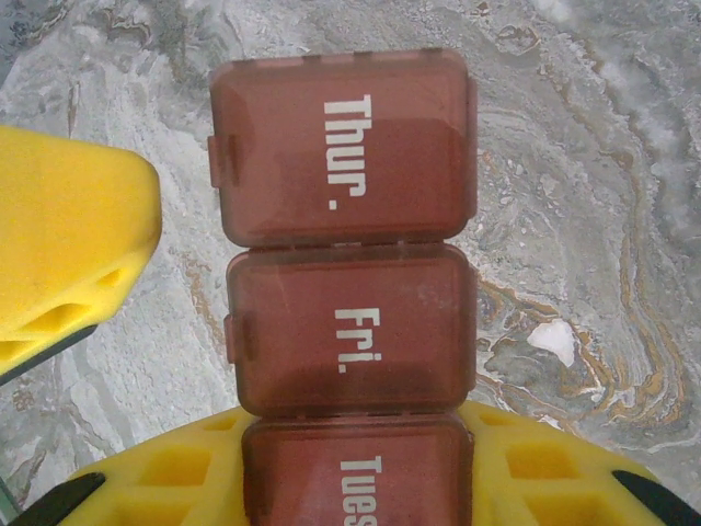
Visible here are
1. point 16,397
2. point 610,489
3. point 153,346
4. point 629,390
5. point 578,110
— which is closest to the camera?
point 610,489

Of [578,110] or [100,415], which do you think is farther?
[100,415]

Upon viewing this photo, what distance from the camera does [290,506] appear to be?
0.072 m

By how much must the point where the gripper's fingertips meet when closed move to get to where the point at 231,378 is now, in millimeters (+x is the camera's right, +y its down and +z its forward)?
(-74, 34, 165)

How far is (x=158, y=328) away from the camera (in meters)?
0.286

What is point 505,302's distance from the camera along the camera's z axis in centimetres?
20.9

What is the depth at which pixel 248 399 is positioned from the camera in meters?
0.071

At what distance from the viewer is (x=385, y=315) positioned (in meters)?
0.068

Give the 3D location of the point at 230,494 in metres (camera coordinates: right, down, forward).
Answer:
(-0.017, 0.033, 0.060)

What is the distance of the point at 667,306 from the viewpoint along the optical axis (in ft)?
0.603

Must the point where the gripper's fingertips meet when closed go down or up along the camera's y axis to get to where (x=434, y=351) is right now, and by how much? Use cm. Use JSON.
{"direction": "up", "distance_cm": 2.1}

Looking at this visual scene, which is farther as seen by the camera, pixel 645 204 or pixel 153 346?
pixel 153 346

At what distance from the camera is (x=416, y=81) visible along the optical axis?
2.43 inches

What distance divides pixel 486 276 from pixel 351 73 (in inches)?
6.70

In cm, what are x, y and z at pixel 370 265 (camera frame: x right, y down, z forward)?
(0.3, 0.0, 6.6)

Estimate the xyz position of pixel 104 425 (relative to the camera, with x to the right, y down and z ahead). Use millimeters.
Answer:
(-168, 110, 288)

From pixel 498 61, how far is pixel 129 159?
0.219 meters

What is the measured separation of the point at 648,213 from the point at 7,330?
0.230 meters

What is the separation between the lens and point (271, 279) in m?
0.067

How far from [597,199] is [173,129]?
28.1 centimetres

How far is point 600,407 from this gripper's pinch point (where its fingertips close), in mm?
146

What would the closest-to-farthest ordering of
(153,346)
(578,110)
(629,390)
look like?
(629,390)
(578,110)
(153,346)

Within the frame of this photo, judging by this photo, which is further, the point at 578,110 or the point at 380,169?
the point at 578,110

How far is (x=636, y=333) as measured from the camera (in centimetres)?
18.6

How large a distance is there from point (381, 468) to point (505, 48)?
23.4cm

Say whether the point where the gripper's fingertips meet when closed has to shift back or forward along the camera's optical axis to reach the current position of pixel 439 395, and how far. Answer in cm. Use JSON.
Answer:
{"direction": "back", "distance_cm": 2.4}
